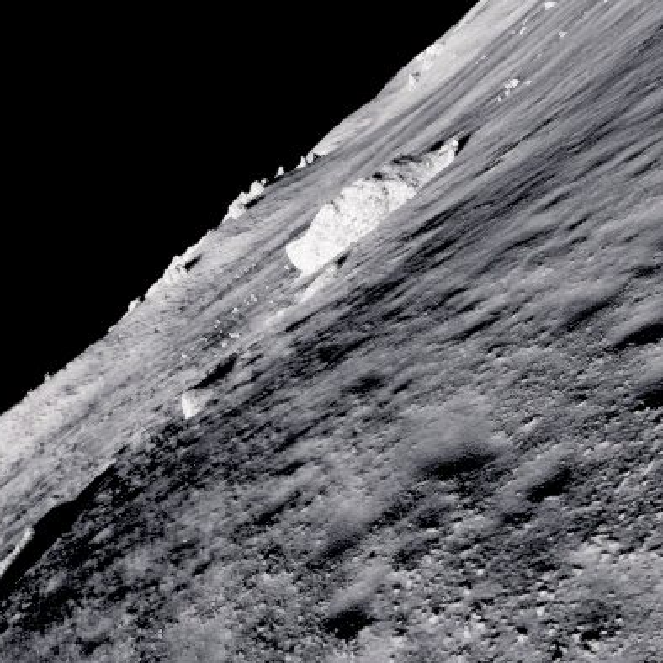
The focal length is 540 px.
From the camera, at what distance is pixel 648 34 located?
1621cm

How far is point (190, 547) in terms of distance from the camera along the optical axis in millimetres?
9206

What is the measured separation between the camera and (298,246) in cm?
2648

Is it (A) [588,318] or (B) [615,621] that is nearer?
(B) [615,621]

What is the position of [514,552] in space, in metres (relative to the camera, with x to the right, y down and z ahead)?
(1.50, 1.82, 4.20)

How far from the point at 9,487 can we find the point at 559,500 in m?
58.1

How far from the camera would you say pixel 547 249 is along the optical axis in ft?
29.1

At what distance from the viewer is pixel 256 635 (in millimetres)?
5870

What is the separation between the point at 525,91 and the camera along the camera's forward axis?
26.4 m

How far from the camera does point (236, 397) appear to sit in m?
16.7

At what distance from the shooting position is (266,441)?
11.0 m

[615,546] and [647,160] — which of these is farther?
[647,160]

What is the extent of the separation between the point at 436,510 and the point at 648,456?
2.19 metres

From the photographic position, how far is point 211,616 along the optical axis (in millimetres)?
6876

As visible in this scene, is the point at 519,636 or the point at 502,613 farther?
the point at 502,613

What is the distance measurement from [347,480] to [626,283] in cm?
440

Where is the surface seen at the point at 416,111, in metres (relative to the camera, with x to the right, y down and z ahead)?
(11.77, -29.57, 73.95)

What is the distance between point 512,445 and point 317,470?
12.0 feet

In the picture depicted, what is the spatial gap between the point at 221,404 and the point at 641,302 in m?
13.9

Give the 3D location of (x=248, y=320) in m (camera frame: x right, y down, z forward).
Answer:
(-4.41, -0.51, 29.89)

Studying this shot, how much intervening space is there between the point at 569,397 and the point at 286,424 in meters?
6.70

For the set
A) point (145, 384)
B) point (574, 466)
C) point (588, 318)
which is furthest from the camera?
point (145, 384)

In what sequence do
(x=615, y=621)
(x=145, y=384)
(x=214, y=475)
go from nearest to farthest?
(x=615, y=621)
(x=214, y=475)
(x=145, y=384)
